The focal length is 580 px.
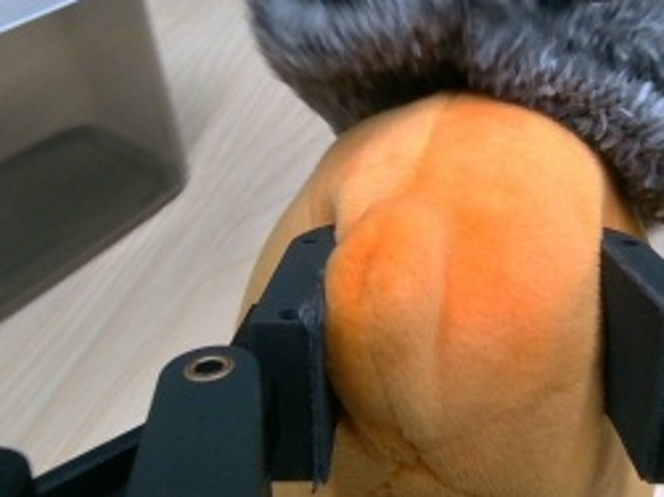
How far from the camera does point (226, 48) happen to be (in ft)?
1.494

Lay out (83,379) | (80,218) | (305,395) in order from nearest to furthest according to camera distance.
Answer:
(305,395) < (83,379) < (80,218)

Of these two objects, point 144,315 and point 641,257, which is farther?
point 144,315

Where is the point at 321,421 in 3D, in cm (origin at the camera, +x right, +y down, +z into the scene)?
(-0.1, 2.3, 7.9)

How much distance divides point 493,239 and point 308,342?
2.9 cm

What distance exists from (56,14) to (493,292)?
0.228 m

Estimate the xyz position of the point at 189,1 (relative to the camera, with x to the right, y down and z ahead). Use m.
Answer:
(-0.126, -0.223, 0.532)

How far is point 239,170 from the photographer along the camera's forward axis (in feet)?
1.122

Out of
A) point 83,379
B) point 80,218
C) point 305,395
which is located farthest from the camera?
point 80,218

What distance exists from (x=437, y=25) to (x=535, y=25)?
0.063 ft

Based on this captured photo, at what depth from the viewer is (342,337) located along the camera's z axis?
0.260ft

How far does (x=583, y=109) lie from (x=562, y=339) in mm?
49

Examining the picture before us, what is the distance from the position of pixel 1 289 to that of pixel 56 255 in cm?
2.7

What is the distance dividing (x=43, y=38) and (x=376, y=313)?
0.221 meters

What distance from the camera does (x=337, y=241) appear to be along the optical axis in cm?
9.1

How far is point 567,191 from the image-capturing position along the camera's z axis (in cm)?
8.3

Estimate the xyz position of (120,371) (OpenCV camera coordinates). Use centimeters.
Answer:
(-8.7, 5.1, 25.5)

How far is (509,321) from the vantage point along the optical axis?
0.076 m

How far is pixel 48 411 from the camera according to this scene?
0.247 metres

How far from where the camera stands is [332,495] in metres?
0.088

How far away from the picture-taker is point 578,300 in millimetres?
79

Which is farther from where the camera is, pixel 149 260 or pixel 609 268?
pixel 149 260

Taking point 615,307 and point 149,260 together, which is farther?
point 149,260
